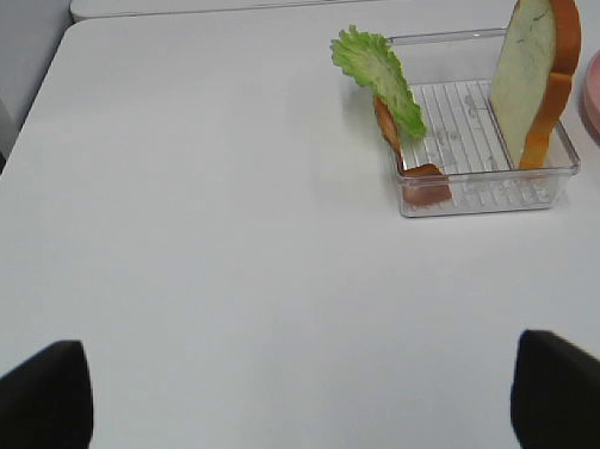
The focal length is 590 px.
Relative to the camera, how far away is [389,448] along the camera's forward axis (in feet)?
1.160

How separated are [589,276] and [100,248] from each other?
368 mm

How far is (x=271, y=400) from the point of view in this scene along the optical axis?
0.376 m

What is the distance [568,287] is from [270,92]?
12.88 inches

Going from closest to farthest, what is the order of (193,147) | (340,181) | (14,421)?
(14,421), (340,181), (193,147)

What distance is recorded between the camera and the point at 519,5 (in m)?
0.475

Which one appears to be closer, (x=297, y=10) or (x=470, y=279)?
(x=470, y=279)

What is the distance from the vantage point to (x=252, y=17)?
0.679 metres

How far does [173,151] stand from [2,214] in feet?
0.496

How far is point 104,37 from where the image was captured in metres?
0.668

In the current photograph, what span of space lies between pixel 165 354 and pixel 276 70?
0.331 m

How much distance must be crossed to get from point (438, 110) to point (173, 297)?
0.302m

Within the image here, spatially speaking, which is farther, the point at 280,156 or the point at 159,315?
the point at 280,156

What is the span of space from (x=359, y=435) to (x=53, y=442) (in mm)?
283

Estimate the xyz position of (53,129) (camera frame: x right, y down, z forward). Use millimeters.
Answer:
(-236, -91, 566)

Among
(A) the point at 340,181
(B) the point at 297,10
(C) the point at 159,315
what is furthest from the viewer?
(B) the point at 297,10

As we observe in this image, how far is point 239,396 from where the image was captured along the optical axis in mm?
380

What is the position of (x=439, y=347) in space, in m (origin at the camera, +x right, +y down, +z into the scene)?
(0.093, 0.082, 0.395)

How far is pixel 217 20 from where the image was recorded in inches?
26.68

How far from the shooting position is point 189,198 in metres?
0.497

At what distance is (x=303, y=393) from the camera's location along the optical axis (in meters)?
0.379

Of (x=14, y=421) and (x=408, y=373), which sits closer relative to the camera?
(x=14, y=421)

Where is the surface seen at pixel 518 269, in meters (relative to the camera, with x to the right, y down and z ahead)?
(0.160, 0.033, 0.433)
